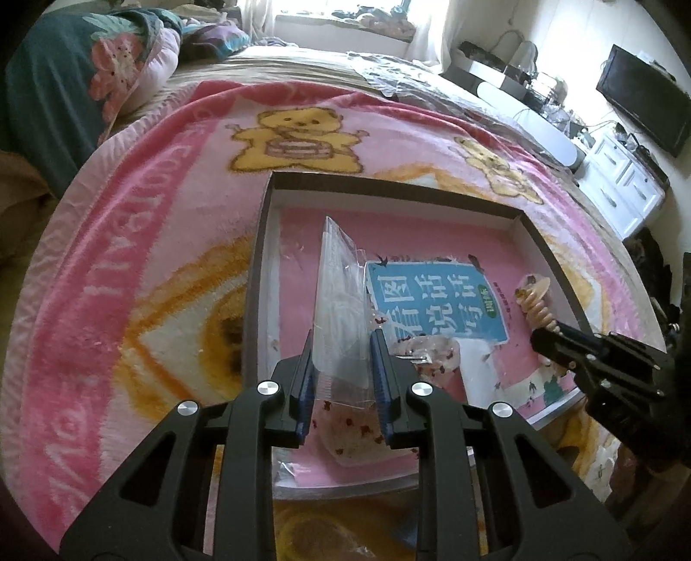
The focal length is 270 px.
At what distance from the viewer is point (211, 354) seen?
0.149 metres

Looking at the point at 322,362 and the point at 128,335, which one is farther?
the point at 128,335

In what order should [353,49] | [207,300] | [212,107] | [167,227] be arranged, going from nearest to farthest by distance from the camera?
[207,300] → [167,227] → [212,107] → [353,49]

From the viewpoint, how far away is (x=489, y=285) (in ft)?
0.752

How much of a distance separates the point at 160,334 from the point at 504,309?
282 millimetres

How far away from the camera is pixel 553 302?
0.231 meters

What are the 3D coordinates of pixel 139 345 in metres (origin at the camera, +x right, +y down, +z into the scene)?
(-0.141, 0.049, 0.138)

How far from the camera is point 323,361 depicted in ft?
0.312

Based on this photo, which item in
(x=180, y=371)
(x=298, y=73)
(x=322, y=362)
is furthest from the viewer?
(x=298, y=73)

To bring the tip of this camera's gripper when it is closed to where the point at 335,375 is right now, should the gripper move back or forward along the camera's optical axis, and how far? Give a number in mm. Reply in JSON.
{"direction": "back", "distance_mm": 33}

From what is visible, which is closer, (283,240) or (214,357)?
(214,357)

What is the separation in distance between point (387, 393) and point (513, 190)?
1.518 feet

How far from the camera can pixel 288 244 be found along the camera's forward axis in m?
0.210

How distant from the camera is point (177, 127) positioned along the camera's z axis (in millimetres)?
289

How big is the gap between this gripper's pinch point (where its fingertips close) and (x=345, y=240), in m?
0.054

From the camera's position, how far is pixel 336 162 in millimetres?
302

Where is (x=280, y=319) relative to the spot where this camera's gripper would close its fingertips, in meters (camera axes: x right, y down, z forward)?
(-0.042, -0.005, 0.040)

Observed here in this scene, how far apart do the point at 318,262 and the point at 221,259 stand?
77 millimetres

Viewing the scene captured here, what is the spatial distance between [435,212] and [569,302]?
18.3cm

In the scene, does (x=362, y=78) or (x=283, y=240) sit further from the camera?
(x=362, y=78)

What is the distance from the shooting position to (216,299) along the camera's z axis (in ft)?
0.564

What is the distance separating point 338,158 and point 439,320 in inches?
9.04

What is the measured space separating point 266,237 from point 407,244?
126 mm

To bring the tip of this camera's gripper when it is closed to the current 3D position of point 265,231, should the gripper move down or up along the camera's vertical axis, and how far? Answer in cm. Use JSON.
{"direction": "up", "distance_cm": 6.6}

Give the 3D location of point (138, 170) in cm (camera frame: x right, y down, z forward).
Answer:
(-25.0, -12.7, 23.1)

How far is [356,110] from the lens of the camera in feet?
1.410

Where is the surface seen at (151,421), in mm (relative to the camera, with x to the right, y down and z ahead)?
(-118, 89, 112)
